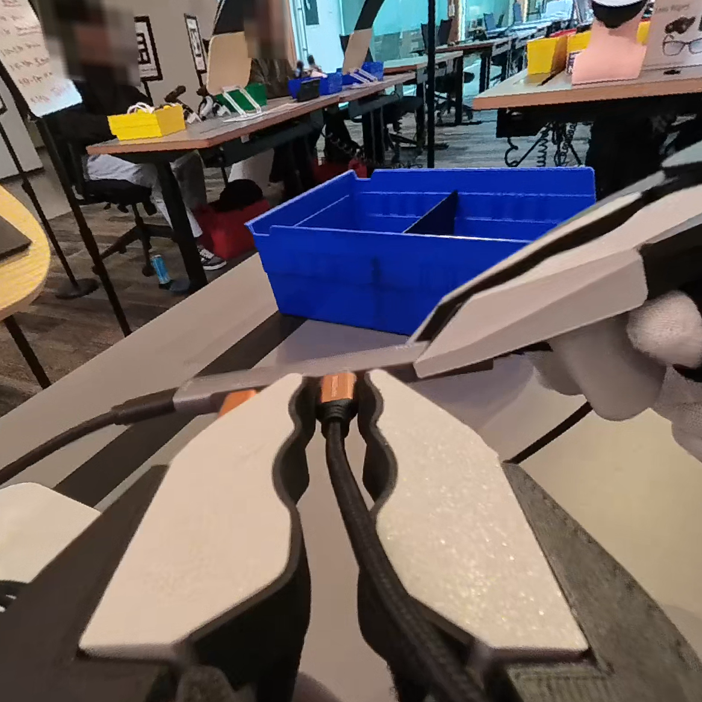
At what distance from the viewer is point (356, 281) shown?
1.543ft

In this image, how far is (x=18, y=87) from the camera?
4.307 feet

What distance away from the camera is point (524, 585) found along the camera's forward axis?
67 mm

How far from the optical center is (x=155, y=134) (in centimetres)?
236.8

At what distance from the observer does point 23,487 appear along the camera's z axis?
340 millimetres

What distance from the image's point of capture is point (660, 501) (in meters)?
0.278

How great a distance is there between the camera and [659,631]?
0.061m

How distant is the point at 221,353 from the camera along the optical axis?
492 mm

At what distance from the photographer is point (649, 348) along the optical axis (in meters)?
0.139
